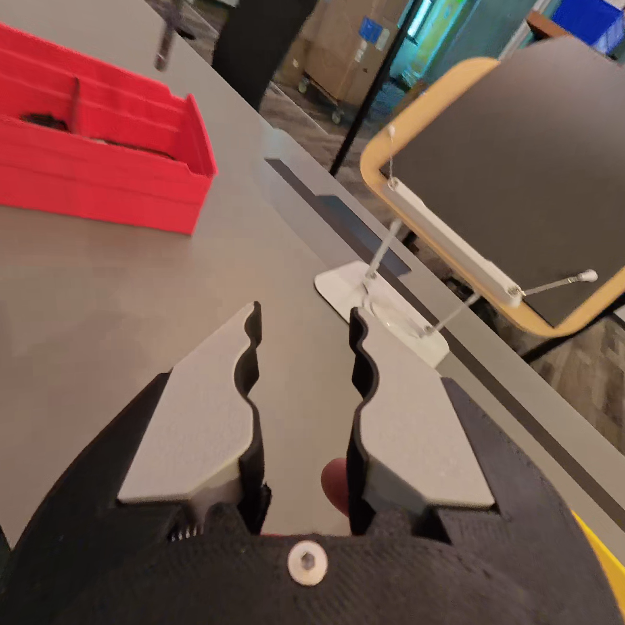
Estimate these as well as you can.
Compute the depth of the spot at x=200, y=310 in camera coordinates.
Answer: Roughly 0.385 metres
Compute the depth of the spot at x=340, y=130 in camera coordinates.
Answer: Roughly 3.750 metres
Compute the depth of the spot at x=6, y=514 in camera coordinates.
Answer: Roughly 0.199 metres
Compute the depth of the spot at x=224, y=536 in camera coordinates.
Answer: Roughly 0.050 metres
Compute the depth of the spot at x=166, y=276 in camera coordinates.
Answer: Roughly 0.396 metres
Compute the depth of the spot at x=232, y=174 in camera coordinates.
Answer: Roughly 0.634 metres
